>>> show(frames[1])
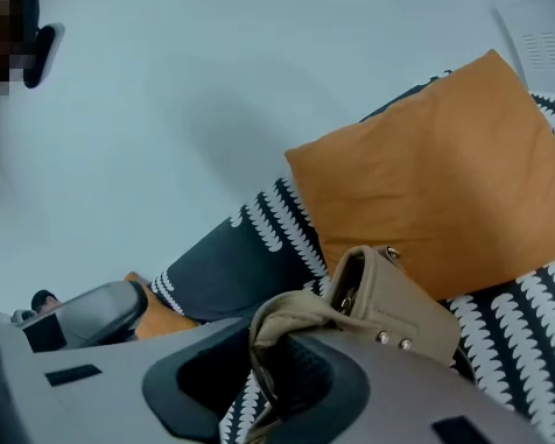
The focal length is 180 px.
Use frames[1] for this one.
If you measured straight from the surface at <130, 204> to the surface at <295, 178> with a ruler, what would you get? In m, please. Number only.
0.667

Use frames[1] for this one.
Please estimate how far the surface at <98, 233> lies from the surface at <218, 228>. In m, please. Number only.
0.735

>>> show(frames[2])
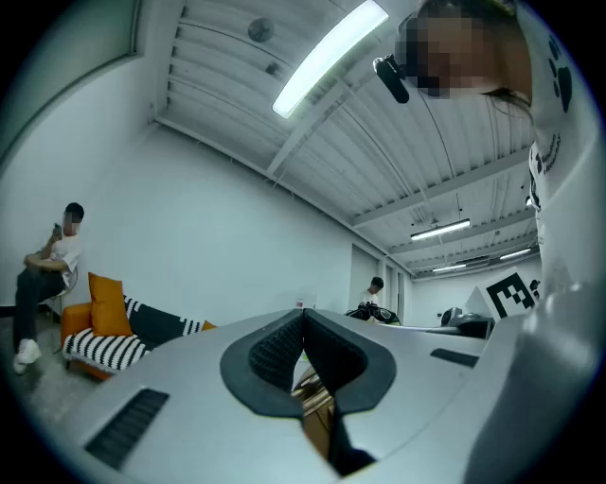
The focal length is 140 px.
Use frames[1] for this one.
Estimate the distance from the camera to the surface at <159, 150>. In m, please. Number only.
0.497

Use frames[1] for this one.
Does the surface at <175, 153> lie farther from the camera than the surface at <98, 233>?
no

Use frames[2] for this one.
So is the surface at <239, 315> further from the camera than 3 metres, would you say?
no

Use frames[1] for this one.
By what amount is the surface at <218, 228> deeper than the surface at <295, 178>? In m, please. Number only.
0.162

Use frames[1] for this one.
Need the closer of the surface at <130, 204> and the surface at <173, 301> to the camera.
surface at <130, 204>

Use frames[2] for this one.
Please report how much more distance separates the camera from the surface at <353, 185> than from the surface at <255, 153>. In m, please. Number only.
0.318

